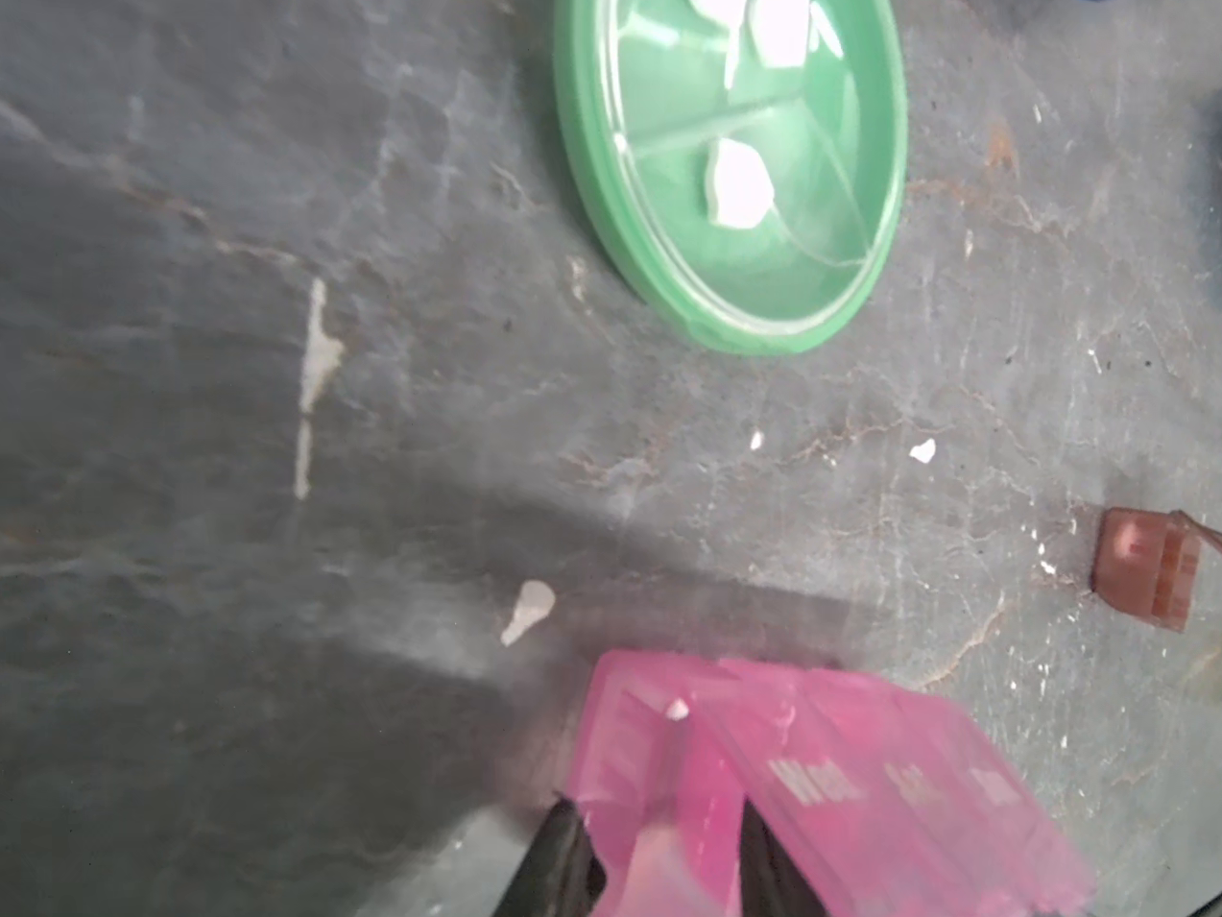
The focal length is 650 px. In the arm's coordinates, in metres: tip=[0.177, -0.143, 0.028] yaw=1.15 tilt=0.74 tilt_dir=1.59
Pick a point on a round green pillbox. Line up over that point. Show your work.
Round green pillbox: pixel (731, 116)
Going straight down, the gripper lands at: (593, 754)
Offset right in the picture ≈ 0.030 m
Offset up in the picture ≈ 0.099 m
Picture right, in the arm's axes = (cos(yaw), sin(yaw)) = (cos(1.15), sin(1.15)) = (0.408, 0.913)
Picture up, in the arm's axes = (-sin(yaw), cos(yaw)) = (-0.913, 0.408)
Move = offset right · picture right + offset up · picture up = 0.030 · (0.408, 0.913) + 0.099 · (-0.913, 0.408) = (-0.078, 0.068) m
Goal = tip + move = (0.177, -0.143) + (-0.078, 0.068) = (0.099, -0.075) m
Distance to move = √((-0.078)² + 0.068²) = 0.103 m
Lined up to begin with (within 0.02 m)? 0.103 ≥ 0.02, so no
